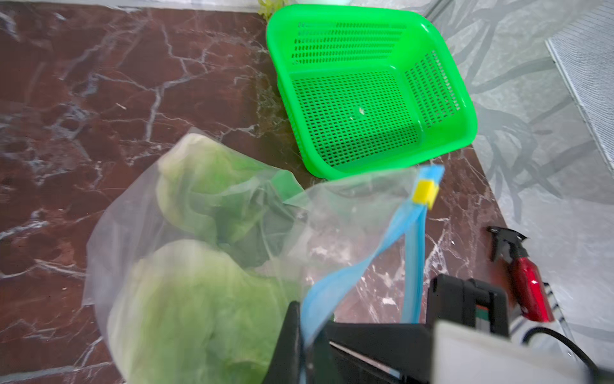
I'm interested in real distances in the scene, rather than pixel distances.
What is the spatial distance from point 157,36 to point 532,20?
73.4 centimetres

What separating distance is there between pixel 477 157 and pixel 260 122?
550 millimetres

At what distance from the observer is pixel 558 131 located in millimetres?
461

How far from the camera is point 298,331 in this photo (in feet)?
0.25

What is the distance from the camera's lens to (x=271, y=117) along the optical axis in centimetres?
37.5

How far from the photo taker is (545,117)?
0.47 metres

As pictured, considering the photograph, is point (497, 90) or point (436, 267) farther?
point (497, 90)

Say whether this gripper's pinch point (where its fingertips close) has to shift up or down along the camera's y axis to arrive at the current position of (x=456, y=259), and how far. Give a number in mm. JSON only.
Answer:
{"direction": "down", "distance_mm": 83}

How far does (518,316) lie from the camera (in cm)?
46.5

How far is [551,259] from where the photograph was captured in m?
0.52

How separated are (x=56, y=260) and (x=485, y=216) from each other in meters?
0.76

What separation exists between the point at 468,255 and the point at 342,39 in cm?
48.5

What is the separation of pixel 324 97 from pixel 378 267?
0.31 meters

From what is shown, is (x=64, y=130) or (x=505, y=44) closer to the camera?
(x=64, y=130)

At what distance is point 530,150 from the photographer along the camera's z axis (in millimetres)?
504

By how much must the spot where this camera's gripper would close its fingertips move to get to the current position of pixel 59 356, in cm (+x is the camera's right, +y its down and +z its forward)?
(-26.0, 11.3, 13.1)

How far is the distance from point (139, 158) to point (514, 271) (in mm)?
744

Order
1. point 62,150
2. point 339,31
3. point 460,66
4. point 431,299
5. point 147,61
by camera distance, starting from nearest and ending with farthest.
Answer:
point 431,299 < point 62,150 < point 147,61 < point 339,31 < point 460,66

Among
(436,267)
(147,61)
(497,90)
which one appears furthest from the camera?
(497,90)

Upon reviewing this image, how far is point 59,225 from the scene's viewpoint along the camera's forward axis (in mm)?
249

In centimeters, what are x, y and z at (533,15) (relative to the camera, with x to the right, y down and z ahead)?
(48.2, -34.7, 45.4)

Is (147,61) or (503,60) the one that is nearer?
(147,61)

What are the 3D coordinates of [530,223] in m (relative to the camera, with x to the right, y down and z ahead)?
(0.559, 0.077, 0.535)

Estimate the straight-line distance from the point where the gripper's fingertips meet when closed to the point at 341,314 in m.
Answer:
0.28

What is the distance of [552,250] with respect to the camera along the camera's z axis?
51.0cm

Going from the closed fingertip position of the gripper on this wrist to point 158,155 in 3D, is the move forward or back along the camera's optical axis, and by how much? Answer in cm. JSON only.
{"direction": "forward", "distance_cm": 20.6}

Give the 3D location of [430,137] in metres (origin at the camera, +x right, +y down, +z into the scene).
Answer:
(0.274, -0.110, 0.472)
